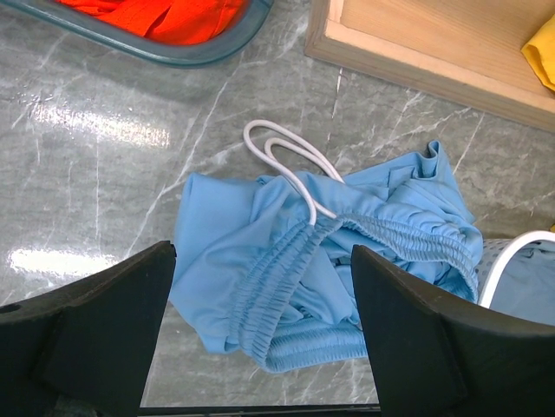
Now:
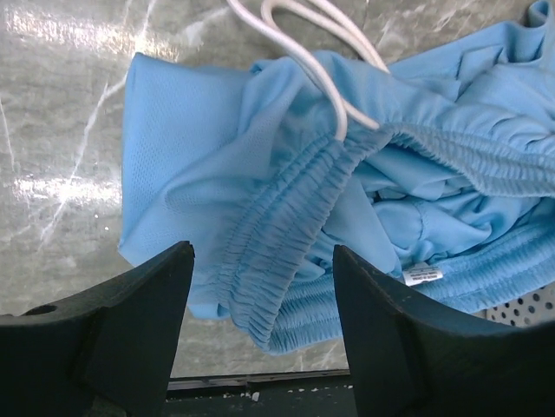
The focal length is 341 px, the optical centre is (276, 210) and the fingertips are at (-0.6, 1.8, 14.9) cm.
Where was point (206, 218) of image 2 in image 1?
[228, 272]
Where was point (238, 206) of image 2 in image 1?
[248, 265]
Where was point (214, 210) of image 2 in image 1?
[233, 267]
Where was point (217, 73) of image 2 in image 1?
[238, 183]
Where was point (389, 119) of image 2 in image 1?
[344, 211]
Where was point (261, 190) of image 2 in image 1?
[262, 255]
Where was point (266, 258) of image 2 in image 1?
[266, 298]
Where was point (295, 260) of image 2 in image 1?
[285, 299]
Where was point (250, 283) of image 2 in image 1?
[255, 315]
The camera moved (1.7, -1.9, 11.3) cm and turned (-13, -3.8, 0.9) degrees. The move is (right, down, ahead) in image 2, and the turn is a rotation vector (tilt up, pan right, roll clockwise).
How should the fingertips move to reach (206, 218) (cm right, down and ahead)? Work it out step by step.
Same point in image 1: (228, 272)
Lens distortion: small
Corrected for the turn = (228, 272) rotated by (13, 3.8, -0.9) degrees = (252, 194)
Shift in x = 252 - 206 = 46 px
Pixels from centre = 252 - 276 = -24 px
Depth = (focal length · move right - pixels from centre · move ahead) / shift = (341 · 1.7 - (-24) · 11.3) / 46 = (579.7 - (-271.2)) / 46 = 850.9 / 46 = 18.5 cm
Right of the camera = (x - centre x) · depth / focal length = (206 - 276) · 18.5 / 341 = -3.8 cm
Down from the camera = (y - centre y) · depth / focal length = (218 - 210) · 18.5 / 341 = 0.4 cm
Offset = (right, down, depth) - fingertips = (-3.8, 0.4, 18.5) - (-0.6, 1.8, 14.9) = (-3.2, -1.4, 3.6) cm
Between the fingers? no
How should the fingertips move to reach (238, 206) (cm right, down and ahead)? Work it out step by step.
Same point in image 1: (248, 265)
Lens distortion: small
Corrected for the turn = (248, 265) rotated by (13, 3.8, -0.9) degrees = (271, 187)
Shift in x = 271 - 238 = 33 px
Pixels from centre = 271 - 276 = -5 px
Depth = (focal length · move right - pixels from centre · move ahead) / shift = (341 · 1.7 - (-5) · 11.3) / 33 = (579.7 - (-56.5)) / 33 = 636.2 / 33 = 19.3 cm
Right of the camera = (x - centre x) · depth / focal length = (238 - 276) · 19.3 / 341 = -2.2 cm
Down from the camera = (y - centre y) · depth / focal length = (206 - 210) · 19.3 / 341 = -0.2 cm
Offset = (right, down, depth) - fingertips = (-2.2, -0.2, 19.3) - (-0.6, 1.8, 14.9) = (-1.6, -2.0, 4.4) cm
Between the fingers? no
